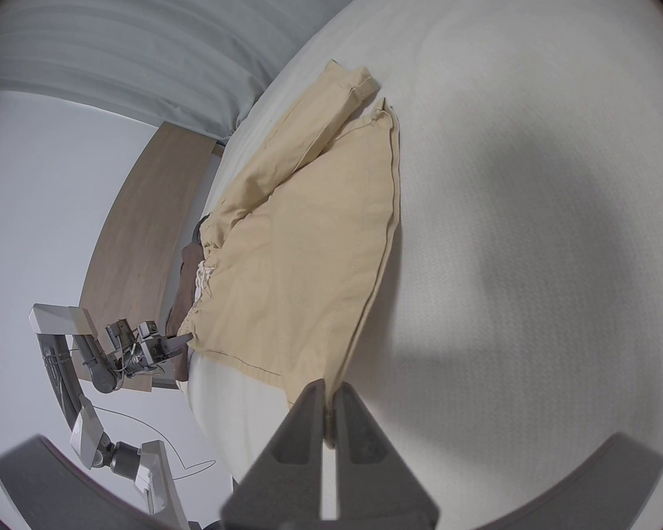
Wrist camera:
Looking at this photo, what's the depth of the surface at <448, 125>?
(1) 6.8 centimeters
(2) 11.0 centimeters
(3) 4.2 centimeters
(2) 11.0 centimeters
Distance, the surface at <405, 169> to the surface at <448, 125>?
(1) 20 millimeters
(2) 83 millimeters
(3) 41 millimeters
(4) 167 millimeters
(3) 41 millimeters
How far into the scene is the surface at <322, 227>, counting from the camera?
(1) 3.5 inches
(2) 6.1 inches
(2) 6.1 inches
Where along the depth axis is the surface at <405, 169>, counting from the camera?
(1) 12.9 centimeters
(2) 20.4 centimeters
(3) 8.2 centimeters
(1) 12.9 centimeters
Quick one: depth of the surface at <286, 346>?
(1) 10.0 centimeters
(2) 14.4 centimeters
(2) 14.4 centimeters
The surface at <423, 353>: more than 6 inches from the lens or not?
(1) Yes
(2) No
(2) No
